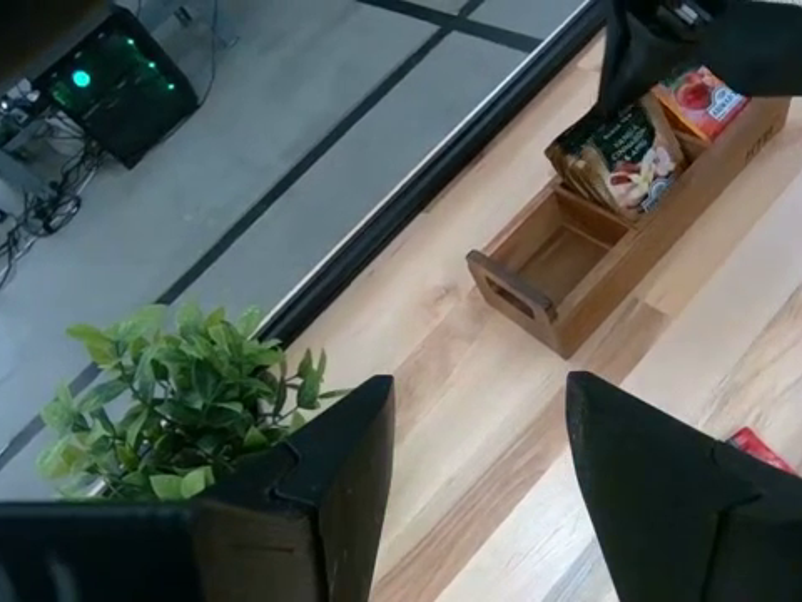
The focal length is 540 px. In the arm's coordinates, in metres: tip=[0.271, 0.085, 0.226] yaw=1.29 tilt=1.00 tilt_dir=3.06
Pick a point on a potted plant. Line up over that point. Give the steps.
Potted plant: pixel (206, 385)
Spot straight below the gripper: (584, 583)
Error right in the image ≈ -0.175 m
Error up in the image ≈ 0.089 m
Image right, in the arm's axes = (cos(yaw), sin(yaw)) = (cos(1.29), sin(1.29)) = (0.277, 0.961)
Image up, in the arm's axes = (-sin(yaw), cos(yaw)) = (-0.961, 0.277)
Move = error right × image right + error up × image up = -0.175 × (0.277, 0.961) + 0.089 × (-0.961, 0.277) = (-0.134, -0.144) m
New position = tip + move = (0.271, 0.085) + (-0.134, -0.144) = (0.137, -0.059) m
Distance to move = √((-0.134)² + (-0.144)²) = 0.197 m
Lined up already (within 0.02 m)? 0.197 ≥ 0.02, so no
